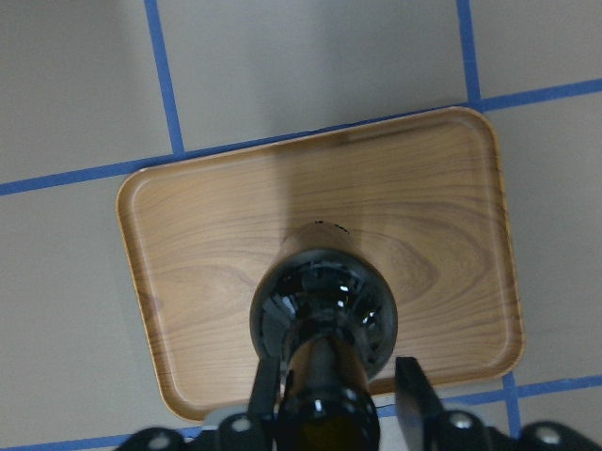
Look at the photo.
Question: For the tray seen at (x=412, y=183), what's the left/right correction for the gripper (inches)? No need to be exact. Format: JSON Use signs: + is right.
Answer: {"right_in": 3}

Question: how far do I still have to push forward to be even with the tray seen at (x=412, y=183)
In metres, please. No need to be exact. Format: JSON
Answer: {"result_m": 0.20}

